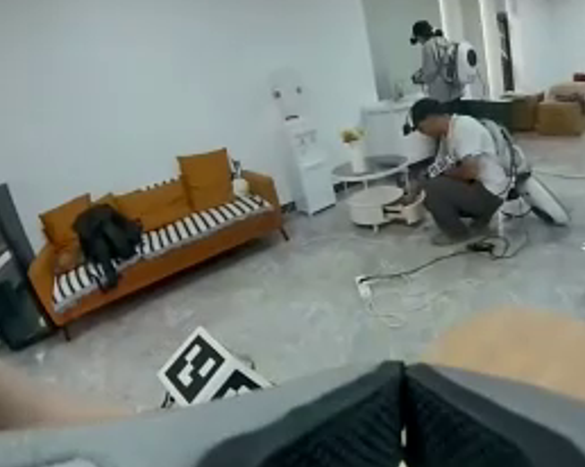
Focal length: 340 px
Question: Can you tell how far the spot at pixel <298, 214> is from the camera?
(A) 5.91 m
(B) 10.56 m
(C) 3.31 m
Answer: (C)

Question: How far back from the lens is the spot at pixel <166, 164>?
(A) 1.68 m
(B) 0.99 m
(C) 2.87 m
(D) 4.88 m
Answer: (C)

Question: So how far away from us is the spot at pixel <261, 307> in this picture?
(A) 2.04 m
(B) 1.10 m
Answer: (A)

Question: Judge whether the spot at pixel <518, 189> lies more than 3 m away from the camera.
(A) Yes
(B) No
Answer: (B)

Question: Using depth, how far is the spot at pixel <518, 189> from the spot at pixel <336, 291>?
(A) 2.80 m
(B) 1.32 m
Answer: (B)

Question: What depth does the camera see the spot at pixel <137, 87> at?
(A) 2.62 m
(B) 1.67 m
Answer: (A)

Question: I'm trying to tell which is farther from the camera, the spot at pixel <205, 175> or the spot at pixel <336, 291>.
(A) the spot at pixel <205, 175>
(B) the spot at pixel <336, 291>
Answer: (A)

